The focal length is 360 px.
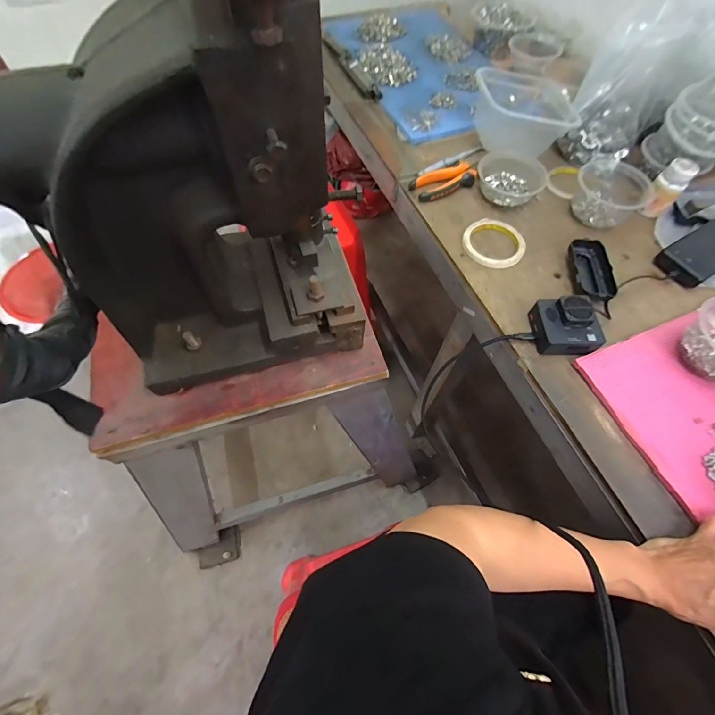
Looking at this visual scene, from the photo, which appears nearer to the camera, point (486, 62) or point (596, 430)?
point (596, 430)

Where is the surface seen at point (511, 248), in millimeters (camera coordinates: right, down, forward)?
(247, -175, 580)

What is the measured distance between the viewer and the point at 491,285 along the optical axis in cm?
55.2

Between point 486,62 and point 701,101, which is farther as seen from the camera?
point 486,62

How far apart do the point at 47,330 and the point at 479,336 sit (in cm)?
54.7

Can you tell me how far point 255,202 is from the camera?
1.076 ft

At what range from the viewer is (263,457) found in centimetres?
108.6

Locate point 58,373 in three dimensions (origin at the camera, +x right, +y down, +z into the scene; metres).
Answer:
(-0.290, 0.016, 0.350)

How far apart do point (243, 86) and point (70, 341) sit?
306mm

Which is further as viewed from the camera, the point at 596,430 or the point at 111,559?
the point at 111,559

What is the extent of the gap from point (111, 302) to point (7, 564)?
1.068m

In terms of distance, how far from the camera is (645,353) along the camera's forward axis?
1.601 feet

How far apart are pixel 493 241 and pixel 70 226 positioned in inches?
21.61

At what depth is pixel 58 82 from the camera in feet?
0.886

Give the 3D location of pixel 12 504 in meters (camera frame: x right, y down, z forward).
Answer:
(-0.965, 0.412, 1.010)

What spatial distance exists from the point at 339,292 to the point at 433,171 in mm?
330

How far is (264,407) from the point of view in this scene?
0.501 meters

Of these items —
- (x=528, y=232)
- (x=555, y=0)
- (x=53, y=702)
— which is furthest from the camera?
(x=555, y=0)

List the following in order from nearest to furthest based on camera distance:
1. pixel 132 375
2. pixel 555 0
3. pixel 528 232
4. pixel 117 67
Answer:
pixel 117 67 → pixel 132 375 → pixel 528 232 → pixel 555 0

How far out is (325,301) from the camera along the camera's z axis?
45.3 cm

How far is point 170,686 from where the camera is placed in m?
0.858

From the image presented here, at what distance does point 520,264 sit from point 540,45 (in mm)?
648

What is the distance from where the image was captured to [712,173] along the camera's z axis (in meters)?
0.695
